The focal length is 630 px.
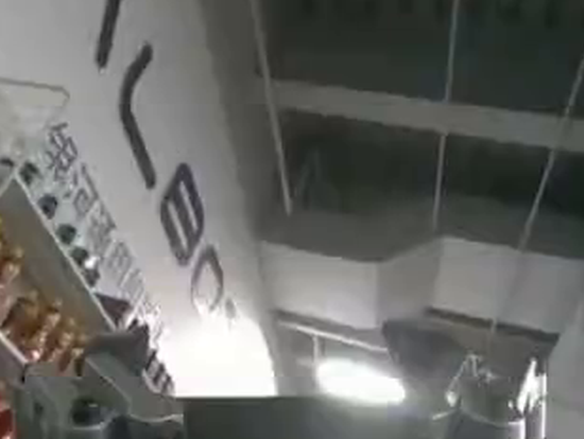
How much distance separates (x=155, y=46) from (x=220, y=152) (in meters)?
1.108

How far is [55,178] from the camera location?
2.324m

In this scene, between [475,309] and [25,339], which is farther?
[475,309]

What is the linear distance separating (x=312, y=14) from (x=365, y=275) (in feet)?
6.187

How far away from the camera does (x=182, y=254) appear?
366.9 cm

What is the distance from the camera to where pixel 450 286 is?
4985mm

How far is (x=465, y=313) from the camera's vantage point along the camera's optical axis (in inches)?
202.58

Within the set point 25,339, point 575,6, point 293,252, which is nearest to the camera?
point 25,339

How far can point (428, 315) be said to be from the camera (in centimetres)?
532.1

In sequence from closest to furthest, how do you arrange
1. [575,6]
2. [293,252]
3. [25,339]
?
[25,339] → [575,6] → [293,252]

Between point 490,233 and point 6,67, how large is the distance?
350.3cm

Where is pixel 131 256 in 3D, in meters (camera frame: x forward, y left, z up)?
(3.092, 0.808, -0.182)

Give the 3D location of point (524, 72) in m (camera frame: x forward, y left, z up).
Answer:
(3.525, -1.276, 0.812)

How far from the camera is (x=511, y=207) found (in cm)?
462.8

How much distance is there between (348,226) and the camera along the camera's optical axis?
481.6cm

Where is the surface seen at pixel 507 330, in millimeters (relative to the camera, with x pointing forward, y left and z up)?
(5125, -1688, -866)

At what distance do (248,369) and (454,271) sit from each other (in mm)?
2042

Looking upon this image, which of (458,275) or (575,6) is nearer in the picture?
(575,6)

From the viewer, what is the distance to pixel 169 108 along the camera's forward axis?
10.102ft

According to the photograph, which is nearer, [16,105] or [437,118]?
[16,105]

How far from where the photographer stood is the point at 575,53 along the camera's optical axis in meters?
3.541

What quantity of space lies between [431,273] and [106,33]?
10.834ft

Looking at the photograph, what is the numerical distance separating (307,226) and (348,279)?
0.511 m
